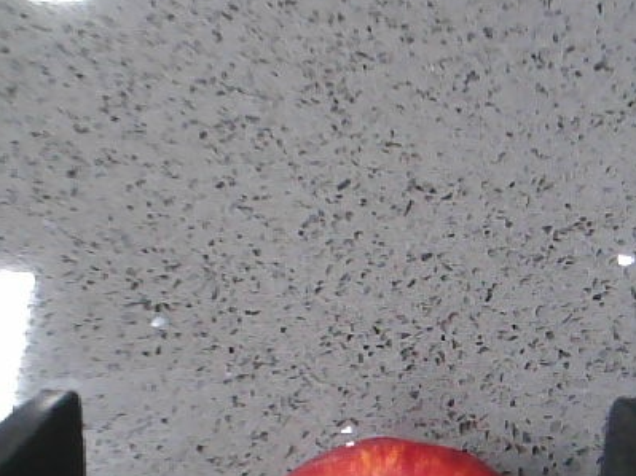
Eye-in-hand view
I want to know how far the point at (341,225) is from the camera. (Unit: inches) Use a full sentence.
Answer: In this image, the depth of the point at (341,225) is roughly 9.2 inches.
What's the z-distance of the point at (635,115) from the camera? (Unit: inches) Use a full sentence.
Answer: The camera depth at the point at (635,115) is 9.4 inches.
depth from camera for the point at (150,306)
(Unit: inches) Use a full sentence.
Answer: The point at (150,306) sits 9.1 inches from the camera.
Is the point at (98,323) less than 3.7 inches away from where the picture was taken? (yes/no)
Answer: No
